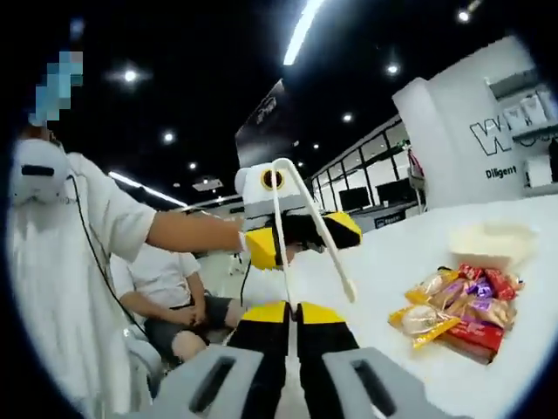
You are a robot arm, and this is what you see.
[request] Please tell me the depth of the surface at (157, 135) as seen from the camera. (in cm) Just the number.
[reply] 239
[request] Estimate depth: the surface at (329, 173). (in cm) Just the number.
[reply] 542
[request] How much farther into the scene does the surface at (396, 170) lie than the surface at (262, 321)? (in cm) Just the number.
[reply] 311
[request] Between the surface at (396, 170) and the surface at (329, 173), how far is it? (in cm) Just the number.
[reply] 246
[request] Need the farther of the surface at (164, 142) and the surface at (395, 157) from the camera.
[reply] surface at (395, 157)
